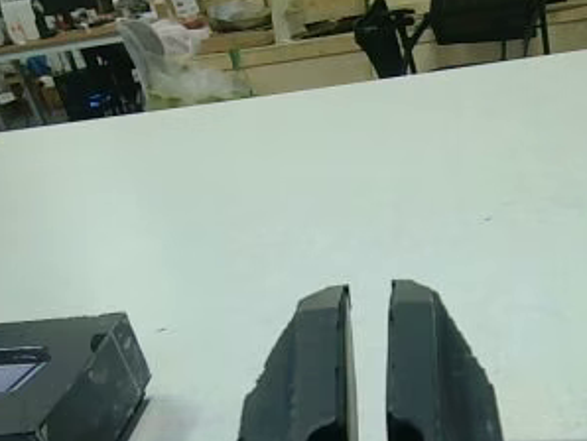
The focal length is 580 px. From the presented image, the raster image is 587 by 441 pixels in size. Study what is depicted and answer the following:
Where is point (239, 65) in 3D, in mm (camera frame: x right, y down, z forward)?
(-231, -681, 2848)

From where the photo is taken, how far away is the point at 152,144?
0.56 metres

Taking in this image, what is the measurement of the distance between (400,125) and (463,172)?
13.2 cm

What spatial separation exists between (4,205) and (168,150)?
0.441 ft

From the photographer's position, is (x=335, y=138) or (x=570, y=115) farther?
(x=335, y=138)

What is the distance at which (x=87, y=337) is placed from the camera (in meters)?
0.18

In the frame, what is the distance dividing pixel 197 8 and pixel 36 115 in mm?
1835

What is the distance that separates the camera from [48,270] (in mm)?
325

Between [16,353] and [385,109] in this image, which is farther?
[385,109]

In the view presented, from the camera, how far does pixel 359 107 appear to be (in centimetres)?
55.4

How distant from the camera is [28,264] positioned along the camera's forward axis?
0.34m

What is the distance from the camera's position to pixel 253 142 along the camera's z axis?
1.654ft

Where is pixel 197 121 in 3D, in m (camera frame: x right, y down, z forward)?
(-0.093, -0.096, 0.628)

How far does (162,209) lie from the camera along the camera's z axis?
38.4cm

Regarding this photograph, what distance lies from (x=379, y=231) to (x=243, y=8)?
299.2cm

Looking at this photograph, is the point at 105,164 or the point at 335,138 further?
the point at 105,164

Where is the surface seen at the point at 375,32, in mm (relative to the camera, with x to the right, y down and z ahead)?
(310, -687, 2294)

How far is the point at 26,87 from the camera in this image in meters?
4.35

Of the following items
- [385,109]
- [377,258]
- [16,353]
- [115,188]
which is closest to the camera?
[16,353]

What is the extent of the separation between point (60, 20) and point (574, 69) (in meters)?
3.65

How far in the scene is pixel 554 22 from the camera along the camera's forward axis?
2507 millimetres

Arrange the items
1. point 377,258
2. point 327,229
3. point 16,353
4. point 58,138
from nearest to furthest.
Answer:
1. point 16,353
2. point 377,258
3. point 327,229
4. point 58,138

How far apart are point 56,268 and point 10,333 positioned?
13.9 cm
